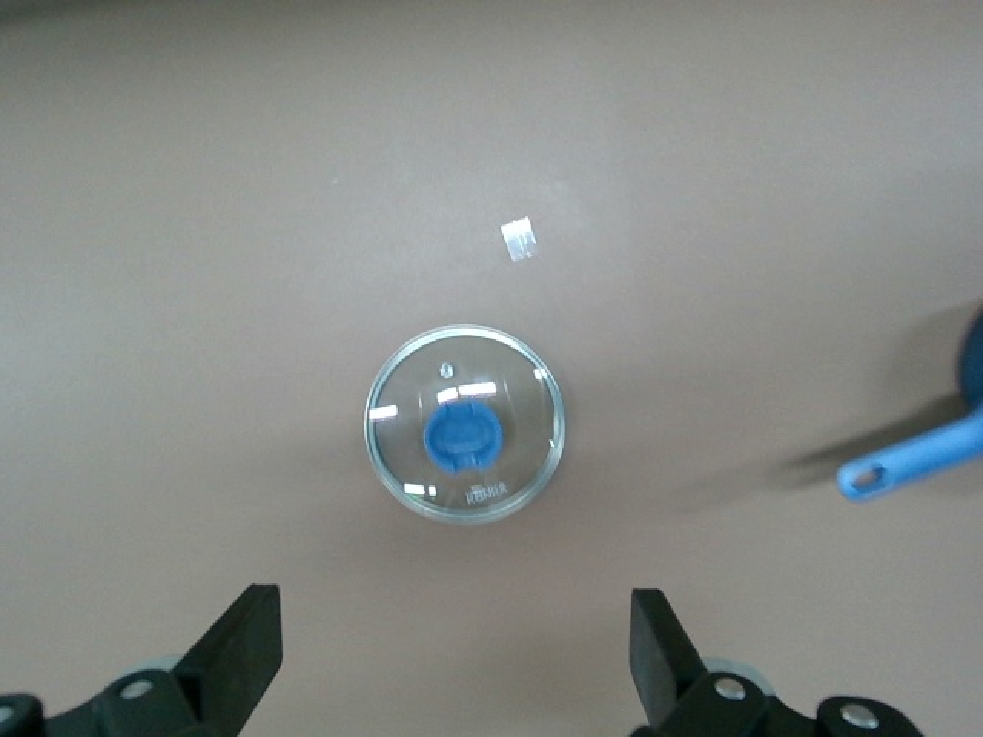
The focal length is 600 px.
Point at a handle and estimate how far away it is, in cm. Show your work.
Position in the image: (876, 475)
Endpoints: (908, 441), (922, 476)
Size in the image = sqrt((922 - 908)**2 + (476 - 441)**2) = 38 px
Actual size ~ 2.8 cm
Distance from the camera = focal length * actual size / size in the image = 600 * 2.8 / 38 = 44.2 cm
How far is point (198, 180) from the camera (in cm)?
48.9
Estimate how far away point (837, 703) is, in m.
0.098
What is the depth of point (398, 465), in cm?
52.1
